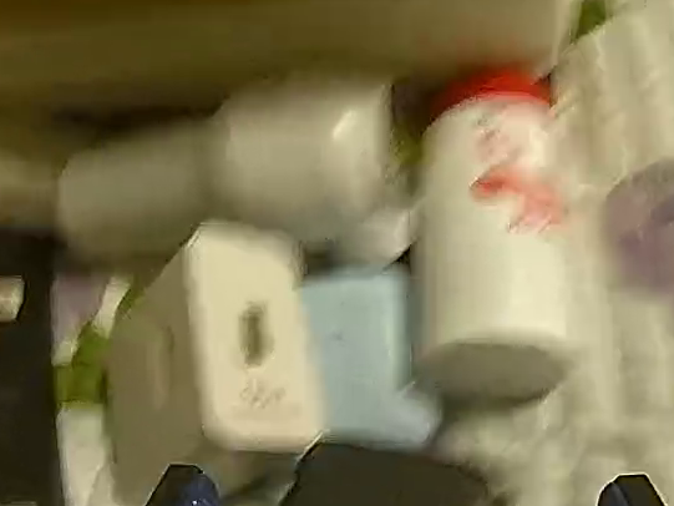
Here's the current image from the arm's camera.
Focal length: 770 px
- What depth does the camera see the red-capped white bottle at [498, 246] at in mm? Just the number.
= 167
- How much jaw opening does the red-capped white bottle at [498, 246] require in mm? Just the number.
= 36
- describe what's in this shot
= A motion-blurred close-up of a cluttered group of mostly white and off-white containers, with a pale blue item among them and dark gripper tips along the bottom edge.
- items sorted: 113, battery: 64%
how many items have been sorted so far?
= 113 items
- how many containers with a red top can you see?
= Just one
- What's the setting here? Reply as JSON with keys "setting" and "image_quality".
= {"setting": "close-up of a cluttered pile of containers", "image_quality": "blurry"}
